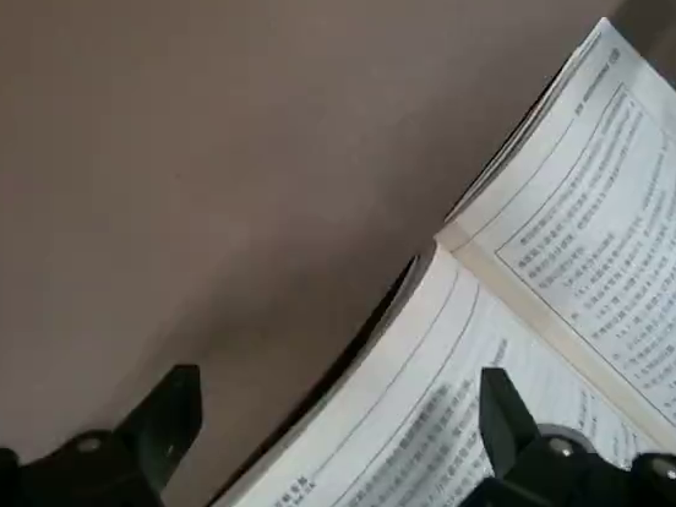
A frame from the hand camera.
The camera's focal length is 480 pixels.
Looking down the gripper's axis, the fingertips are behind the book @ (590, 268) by 5.8 cm.
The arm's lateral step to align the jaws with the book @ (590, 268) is 10.6 cm right.
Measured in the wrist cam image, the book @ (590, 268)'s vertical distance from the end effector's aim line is 2.2 cm up.
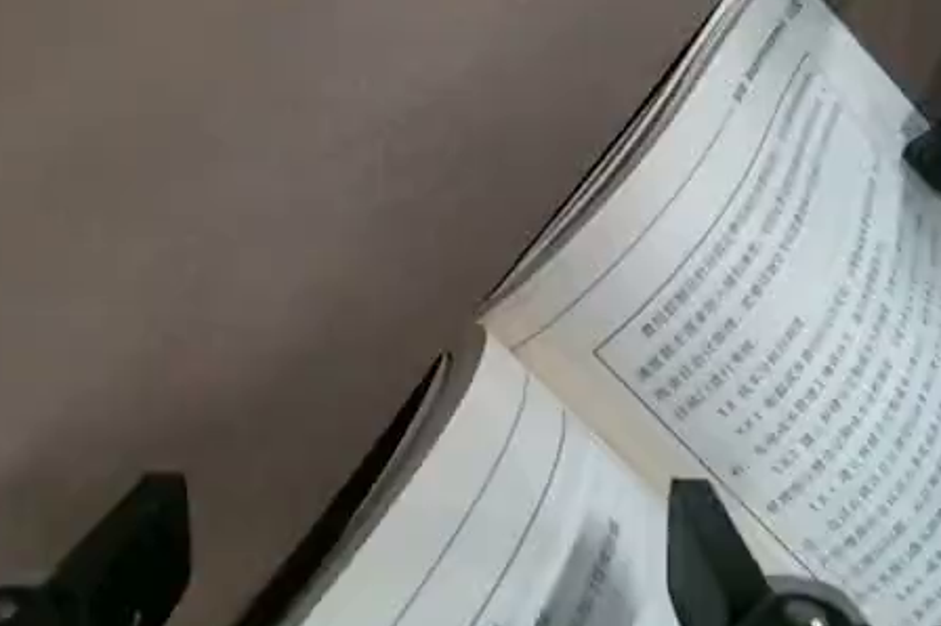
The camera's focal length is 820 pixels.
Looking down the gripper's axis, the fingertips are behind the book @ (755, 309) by 4.7 cm.
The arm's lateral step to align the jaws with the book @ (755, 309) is 7.5 cm right.
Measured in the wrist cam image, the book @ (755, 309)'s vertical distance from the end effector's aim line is 2.5 cm up.
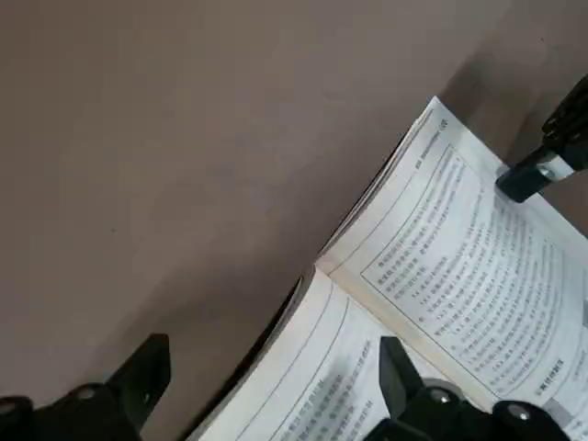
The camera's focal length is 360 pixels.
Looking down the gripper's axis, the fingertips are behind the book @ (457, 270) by 6.4 cm.
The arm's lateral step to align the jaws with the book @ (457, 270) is 10.6 cm right.
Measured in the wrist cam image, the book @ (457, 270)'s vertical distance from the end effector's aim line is 1.5 cm up.
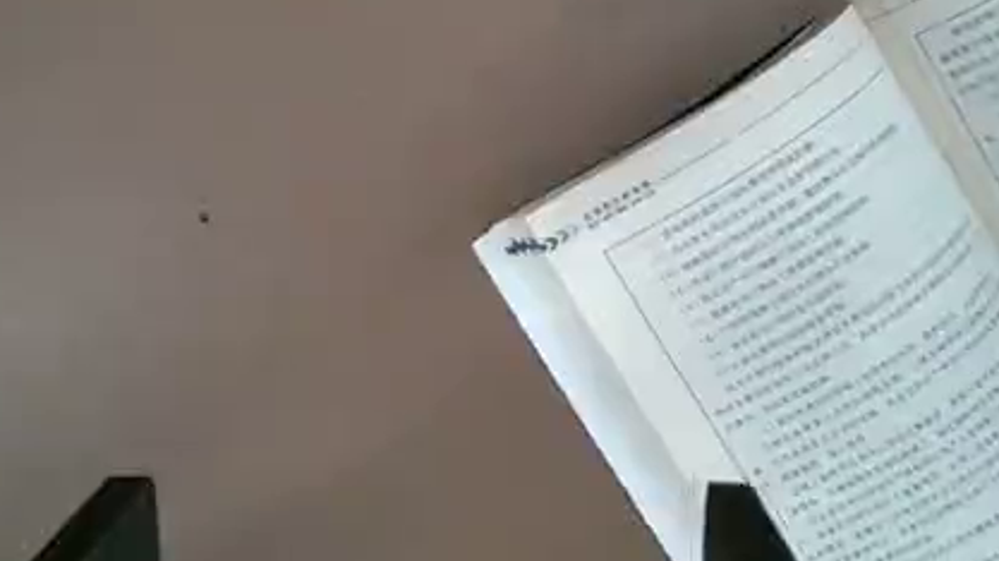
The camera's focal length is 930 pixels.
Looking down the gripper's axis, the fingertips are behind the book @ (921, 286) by 16.5 cm.
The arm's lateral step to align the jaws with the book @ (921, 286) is 15.5 cm right.
